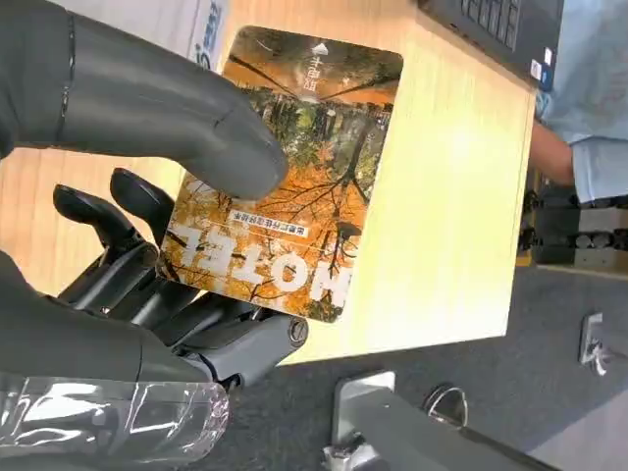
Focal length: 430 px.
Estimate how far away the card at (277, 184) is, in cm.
12.8
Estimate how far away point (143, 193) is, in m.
0.139
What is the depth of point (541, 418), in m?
2.527
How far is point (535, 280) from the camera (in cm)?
230.8
